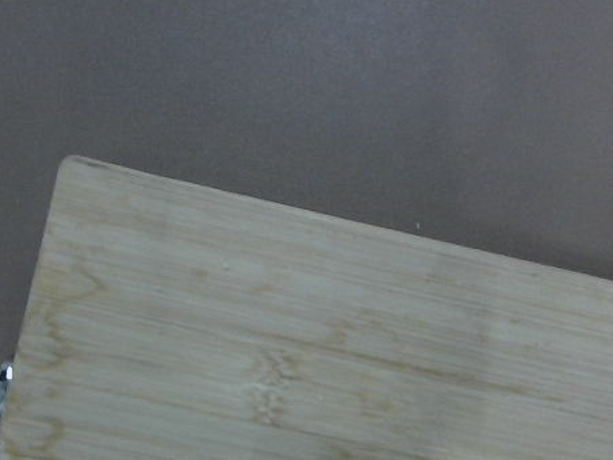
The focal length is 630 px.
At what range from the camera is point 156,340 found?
0.180 metres

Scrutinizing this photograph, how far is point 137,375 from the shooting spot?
7.01 inches

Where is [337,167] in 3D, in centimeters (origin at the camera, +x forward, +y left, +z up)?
(20.1, -1.0, 2.0)

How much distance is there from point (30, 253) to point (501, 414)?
0.497 ft

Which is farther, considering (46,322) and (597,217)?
(597,217)

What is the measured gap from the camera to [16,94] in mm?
188

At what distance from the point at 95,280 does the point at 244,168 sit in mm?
57

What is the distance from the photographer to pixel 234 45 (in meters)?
0.199

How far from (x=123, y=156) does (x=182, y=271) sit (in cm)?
4.1

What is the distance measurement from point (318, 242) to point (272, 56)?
6.2 cm

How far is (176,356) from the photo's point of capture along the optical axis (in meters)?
0.180

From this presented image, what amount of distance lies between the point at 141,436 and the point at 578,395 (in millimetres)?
132

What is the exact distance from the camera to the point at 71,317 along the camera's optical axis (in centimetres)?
17.6

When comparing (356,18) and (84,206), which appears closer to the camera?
(84,206)

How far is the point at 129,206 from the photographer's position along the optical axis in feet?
0.593

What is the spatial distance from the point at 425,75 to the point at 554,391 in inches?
4.20

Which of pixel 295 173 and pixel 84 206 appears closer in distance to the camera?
pixel 84 206

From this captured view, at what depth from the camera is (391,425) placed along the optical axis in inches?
7.42

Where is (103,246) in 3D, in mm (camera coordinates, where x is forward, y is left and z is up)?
(179, 59, -5)

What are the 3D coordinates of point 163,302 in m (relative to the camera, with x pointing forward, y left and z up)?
(0.181, 0.042, -0.021)

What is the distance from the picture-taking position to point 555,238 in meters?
0.210
